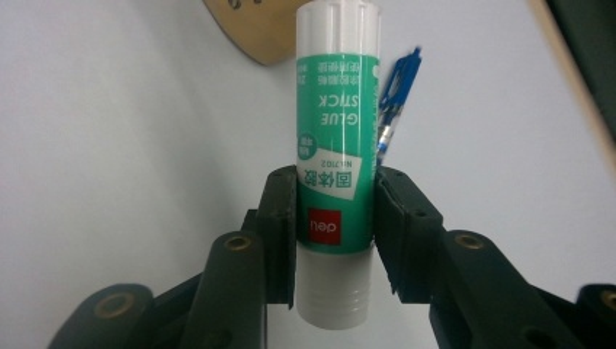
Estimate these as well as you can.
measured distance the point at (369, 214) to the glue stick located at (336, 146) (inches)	0.8
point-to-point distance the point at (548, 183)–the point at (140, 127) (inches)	12.3
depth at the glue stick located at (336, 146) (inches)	3.0
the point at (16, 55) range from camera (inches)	4.8
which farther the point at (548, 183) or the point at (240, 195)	point at (548, 183)
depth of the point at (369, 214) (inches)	3.3
